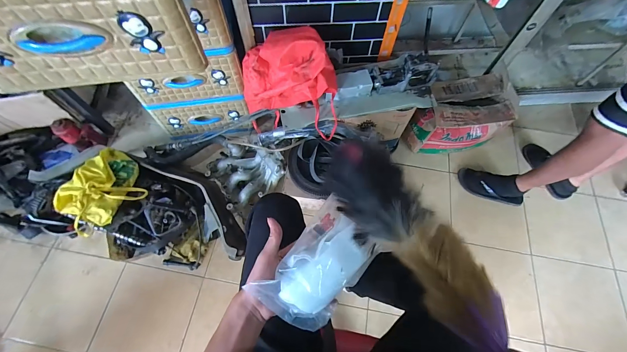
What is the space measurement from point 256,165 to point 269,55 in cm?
42.0

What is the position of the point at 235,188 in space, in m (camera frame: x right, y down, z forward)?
(-0.312, 0.051, 1.096)

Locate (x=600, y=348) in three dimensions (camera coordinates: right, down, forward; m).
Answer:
(0.940, 0.566, 0.902)

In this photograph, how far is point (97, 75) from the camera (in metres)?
0.510

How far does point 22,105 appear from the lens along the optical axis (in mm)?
970

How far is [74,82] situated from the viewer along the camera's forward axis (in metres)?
0.515

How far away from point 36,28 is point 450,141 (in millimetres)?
1138

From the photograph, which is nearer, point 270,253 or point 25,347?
point 270,253

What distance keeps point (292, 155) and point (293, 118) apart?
0.501ft

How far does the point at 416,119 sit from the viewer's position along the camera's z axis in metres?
1.098

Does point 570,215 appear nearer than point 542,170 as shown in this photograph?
No

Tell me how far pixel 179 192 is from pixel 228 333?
0.805 meters

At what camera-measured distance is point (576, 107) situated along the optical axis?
1313 mm

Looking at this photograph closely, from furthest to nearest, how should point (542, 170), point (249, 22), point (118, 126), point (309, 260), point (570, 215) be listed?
point (118, 126) > point (570, 215) > point (542, 170) > point (249, 22) > point (309, 260)

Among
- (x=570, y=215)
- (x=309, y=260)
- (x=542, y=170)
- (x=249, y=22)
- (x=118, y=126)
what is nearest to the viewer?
(x=309, y=260)

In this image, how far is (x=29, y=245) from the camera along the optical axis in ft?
3.343

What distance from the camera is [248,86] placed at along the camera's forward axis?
0.940 m

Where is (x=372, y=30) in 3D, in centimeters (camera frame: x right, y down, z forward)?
(19.7, -48.8, 92.4)

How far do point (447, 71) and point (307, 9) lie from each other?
80.6 cm

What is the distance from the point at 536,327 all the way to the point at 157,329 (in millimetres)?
1279

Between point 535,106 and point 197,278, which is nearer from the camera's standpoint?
point 197,278

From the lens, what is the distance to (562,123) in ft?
4.206

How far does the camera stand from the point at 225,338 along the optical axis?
0.369 meters
